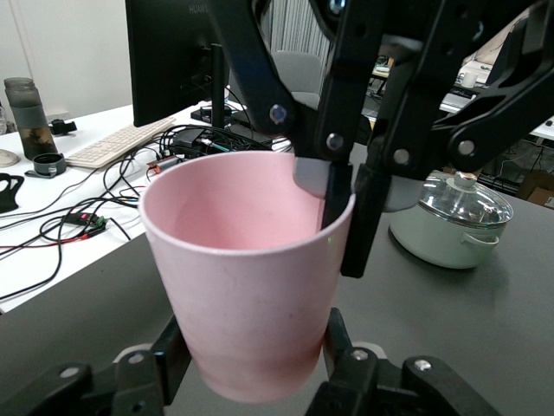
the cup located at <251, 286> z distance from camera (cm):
9
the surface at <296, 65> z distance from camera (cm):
221
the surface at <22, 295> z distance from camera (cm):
58
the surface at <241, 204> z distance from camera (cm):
15
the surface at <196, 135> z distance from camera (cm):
107
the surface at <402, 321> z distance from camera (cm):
63
